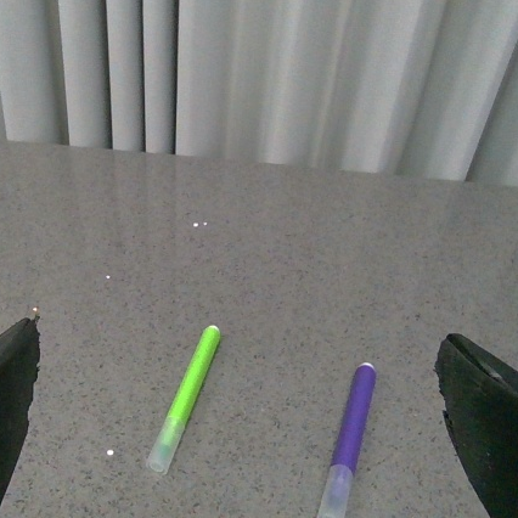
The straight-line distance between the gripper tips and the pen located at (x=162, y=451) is 25.4 centimeters.
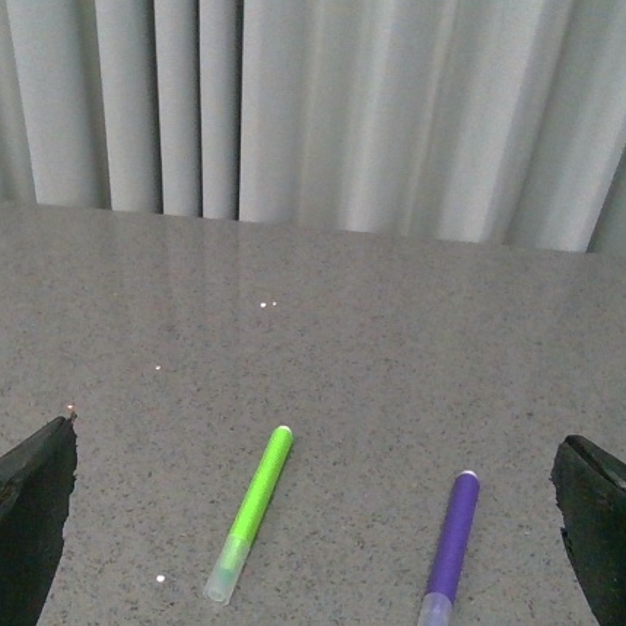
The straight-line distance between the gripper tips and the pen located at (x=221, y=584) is 25.3 centimeters.
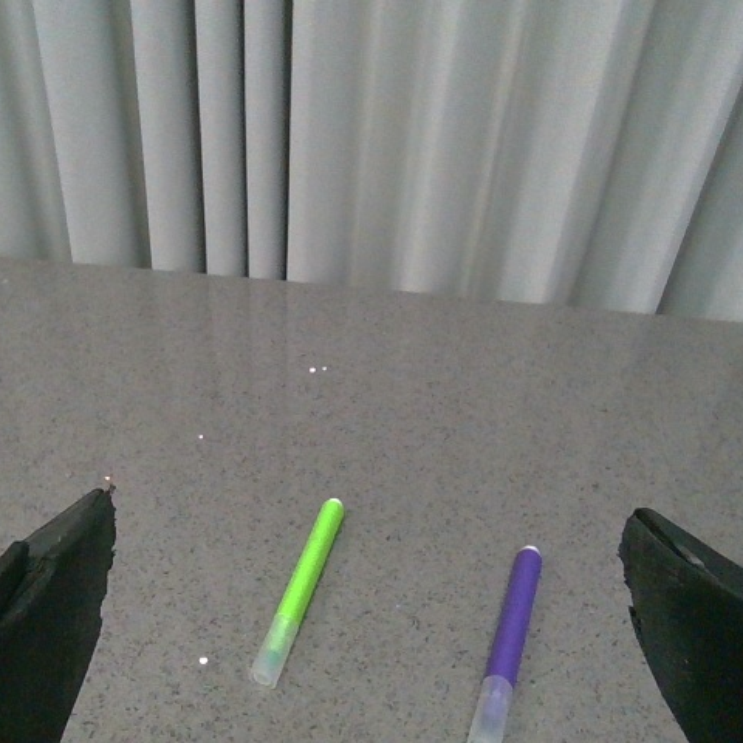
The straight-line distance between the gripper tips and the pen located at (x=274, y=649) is 25.6 centimeters.
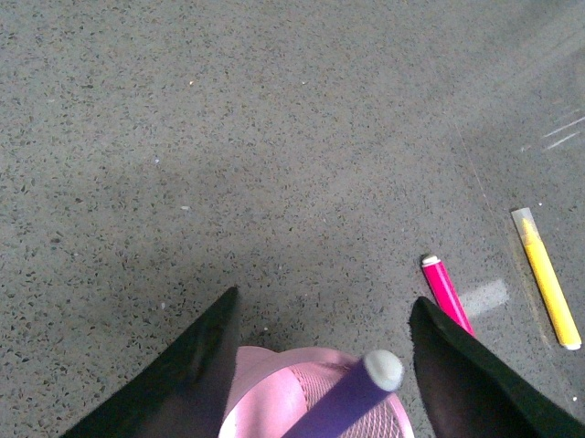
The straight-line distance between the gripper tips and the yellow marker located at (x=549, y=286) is 30.5 centimeters.
